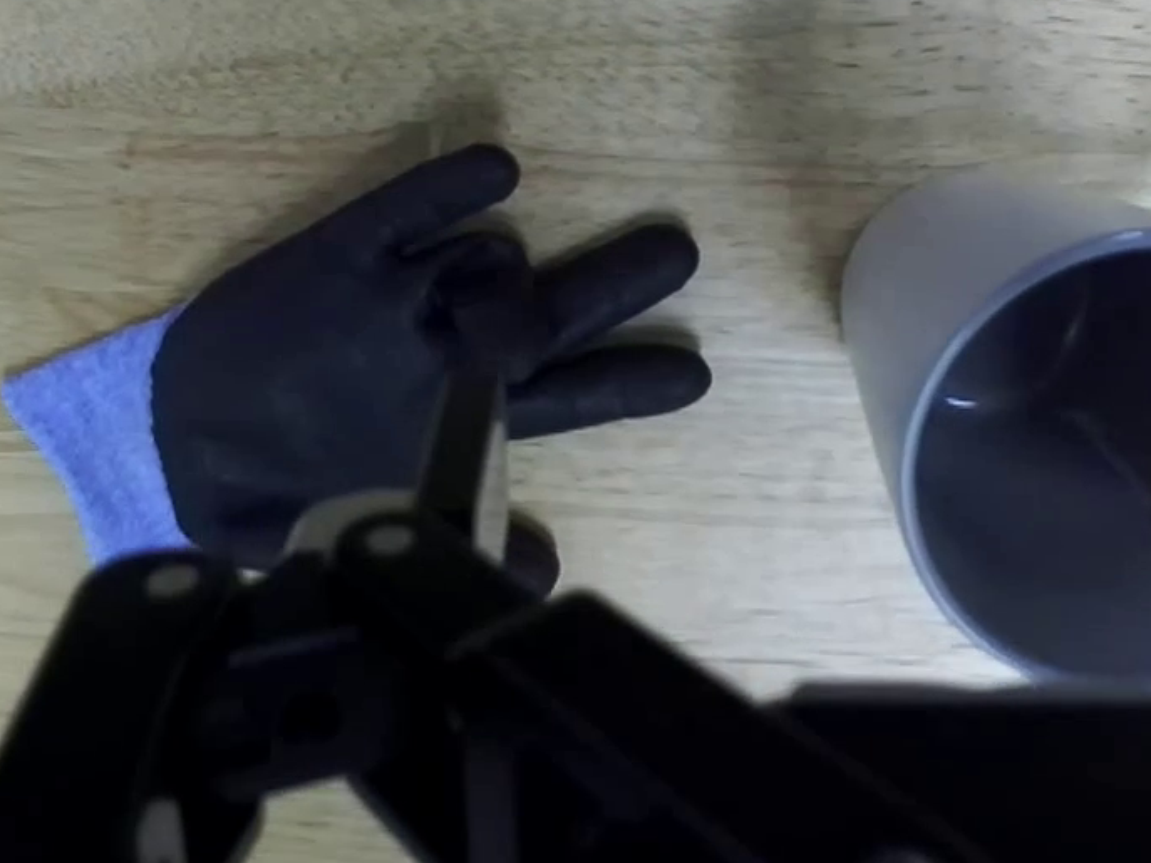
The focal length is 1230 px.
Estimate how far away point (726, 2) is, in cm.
31.7
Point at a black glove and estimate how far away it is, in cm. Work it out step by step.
Location: (310, 347)
Endpoints: (154, 438), (686, 234)
Span in the image = sqrt((686 - 154)**2 + (438 - 234)**2) = 570 px
Actual span ~ 15.6 cm
Distance = focal length * actual span / span in the image = 1230 * 15.6 / 570 = 33.7 cm
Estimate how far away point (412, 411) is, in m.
0.328
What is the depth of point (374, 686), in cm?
11.5
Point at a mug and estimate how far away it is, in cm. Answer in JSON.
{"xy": [1002, 465], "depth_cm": 30.0}
